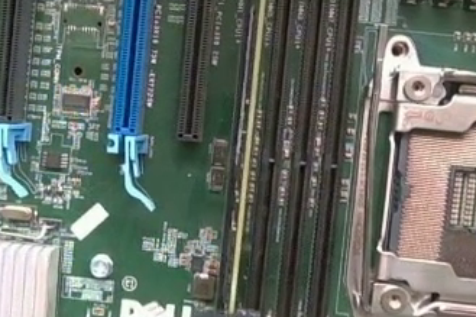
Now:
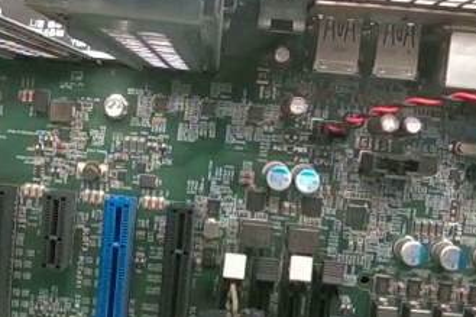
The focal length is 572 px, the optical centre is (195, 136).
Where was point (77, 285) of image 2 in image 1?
out of view
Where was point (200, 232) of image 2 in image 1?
out of view
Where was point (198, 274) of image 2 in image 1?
out of view
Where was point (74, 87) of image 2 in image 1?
out of view
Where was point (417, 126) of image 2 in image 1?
out of view
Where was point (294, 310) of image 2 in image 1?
out of view
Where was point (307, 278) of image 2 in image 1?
out of view
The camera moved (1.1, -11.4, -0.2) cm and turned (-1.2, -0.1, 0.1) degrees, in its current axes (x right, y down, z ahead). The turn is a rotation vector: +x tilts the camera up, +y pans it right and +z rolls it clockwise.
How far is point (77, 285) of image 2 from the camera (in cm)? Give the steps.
Same point in image 1: out of view, so can't triangulate
Depth: about 19.5 cm
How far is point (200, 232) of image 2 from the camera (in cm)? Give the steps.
Same point in image 1: out of view, so can't triangulate
Depth: about 19.2 cm
